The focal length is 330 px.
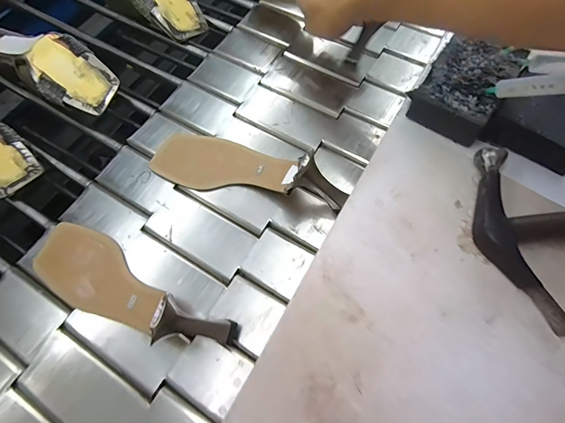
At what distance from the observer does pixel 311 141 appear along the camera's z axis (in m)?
0.43

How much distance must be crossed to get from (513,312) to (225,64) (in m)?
0.46

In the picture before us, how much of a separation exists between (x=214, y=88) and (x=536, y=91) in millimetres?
374

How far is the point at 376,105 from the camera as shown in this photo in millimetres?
453

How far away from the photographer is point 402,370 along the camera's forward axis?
0.27 metres

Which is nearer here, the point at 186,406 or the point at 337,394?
the point at 337,394

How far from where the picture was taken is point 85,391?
0.32 meters

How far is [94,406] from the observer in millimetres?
317

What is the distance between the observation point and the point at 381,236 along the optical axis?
315 mm

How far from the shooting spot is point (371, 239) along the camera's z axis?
314 mm

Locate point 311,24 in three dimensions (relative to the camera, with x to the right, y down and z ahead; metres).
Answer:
(0.035, -0.223, 0.394)

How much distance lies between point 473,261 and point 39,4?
80.6cm

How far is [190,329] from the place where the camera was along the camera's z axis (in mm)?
296

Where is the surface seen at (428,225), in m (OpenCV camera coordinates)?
(0.141, 0.013, 0.320)

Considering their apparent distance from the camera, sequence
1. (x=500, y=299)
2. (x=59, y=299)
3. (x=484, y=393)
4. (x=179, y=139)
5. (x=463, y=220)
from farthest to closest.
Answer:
(x=179, y=139) → (x=59, y=299) → (x=463, y=220) → (x=500, y=299) → (x=484, y=393)

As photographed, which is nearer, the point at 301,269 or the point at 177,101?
the point at 301,269

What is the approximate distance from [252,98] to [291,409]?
37.5 centimetres

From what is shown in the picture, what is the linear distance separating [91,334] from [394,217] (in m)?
0.33

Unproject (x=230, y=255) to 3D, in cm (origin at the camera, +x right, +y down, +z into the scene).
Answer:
(-5.8, 4.9, 37.1)

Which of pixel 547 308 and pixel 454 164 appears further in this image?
pixel 454 164

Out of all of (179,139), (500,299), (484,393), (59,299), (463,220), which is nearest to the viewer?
(484,393)

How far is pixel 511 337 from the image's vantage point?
11.00 inches

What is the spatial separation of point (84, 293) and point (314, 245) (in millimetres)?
254
